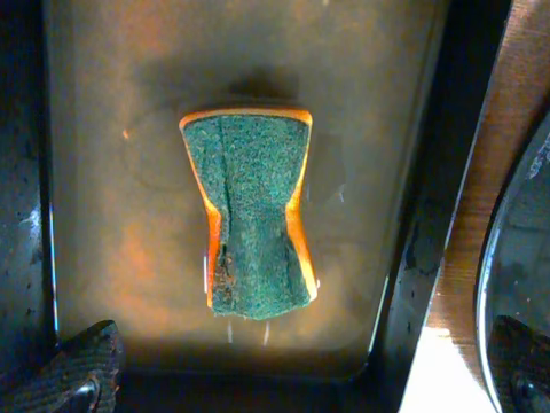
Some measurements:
<question>Which object, the sponge or pixel <332, 238>, has more distance to the camera?</question>
<answer>Pixel <332, 238></answer>
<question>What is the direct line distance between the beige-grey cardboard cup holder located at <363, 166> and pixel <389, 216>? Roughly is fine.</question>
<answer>I'd need a view that shows the beige-grey cardboard cup holder, and this one doesn't.</answer>
<question>Tell me how far into the scene pixel <350, 309> sits, measured from the camera. Roughly is fine.</question>
<answer>8 in</answer>
<question>Please report the distance between the lens and the small rectangular tray located at <91, 172>. Roughly is fine.</question>
<answer>7 in</answer>
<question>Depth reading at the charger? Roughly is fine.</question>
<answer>I don't see any charger in this image.</answer>
